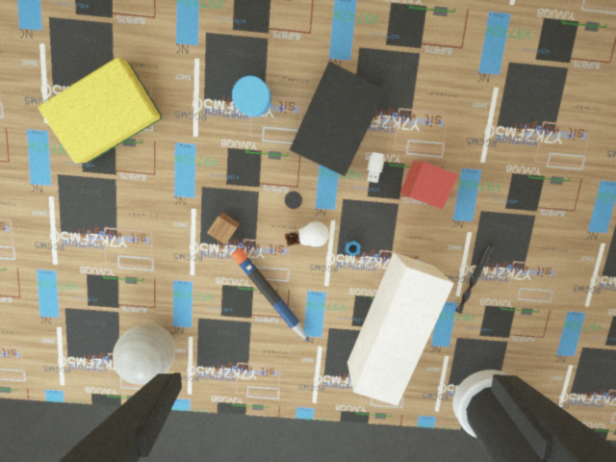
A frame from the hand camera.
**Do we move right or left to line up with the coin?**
left

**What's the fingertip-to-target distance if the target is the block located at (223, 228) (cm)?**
31.1

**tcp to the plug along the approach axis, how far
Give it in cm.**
31.0

